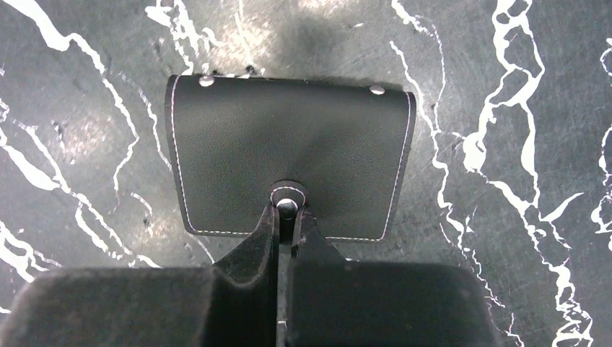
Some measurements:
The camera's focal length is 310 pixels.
Estimate depth: the surface at (x=116, y=46).
1: 51 cm
2: 14 cm
3: 26 cm
4: 99 cm
2

Estimate depth: the surface at (x=544, y=150).
1: 3 cm
2: 2 cm
3: 16 cm
4: 7 cm
3

Estimate depth: the surface at (x=239, y=69).
1: 14 cm
2: 7 cm
1

Estimate depth: the surface at (x=68, y=228).
1: 8 cm
2: 17 cm
3: 4 cm
2

Estimate depth: the surface at (x=526, y=63).
1: 4 cm
2: 2 cm
3: 14 cm
4: 7 cm
3

Estimate depth: the surface at (x=317, y=23).
1: 13 cm
2: 3 cm
3: 6 cm
1

I want to know how far the surface at (x=324, y=107) is from the camera.
1: 13 cm
2: 38 cm
3: 27 cm
4: 19 cm
1

